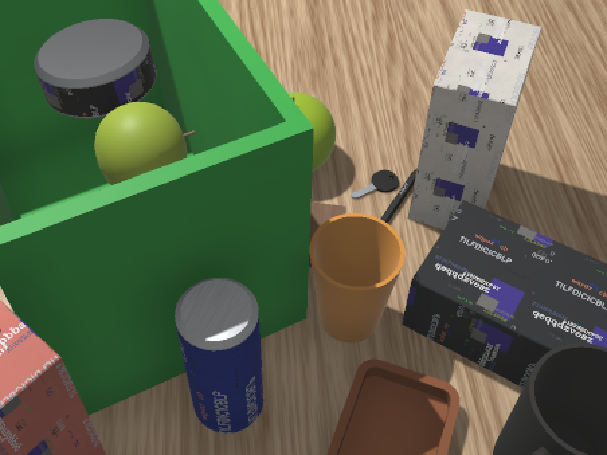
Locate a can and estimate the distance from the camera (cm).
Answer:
[222,353], 48.2 cm

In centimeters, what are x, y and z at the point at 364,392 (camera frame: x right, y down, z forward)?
(4.6, 12.5, 60.1)

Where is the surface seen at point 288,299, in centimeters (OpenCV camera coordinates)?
(-1.2, 5.6, 60.6)

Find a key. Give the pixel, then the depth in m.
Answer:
(379,184), 0.728 m

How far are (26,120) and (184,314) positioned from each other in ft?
1.103

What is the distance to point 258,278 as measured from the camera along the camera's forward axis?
22.13 inches

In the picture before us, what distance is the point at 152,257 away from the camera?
48.4cm

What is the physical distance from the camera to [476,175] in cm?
63.5

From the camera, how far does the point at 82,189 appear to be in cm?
71.9

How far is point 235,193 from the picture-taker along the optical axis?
1.570 ft

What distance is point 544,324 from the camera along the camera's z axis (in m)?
0.567

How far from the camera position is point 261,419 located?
58.9 centimetres

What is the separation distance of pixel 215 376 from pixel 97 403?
0.128 m

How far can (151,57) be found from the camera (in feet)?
1.861

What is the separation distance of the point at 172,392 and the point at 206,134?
0.718 feet
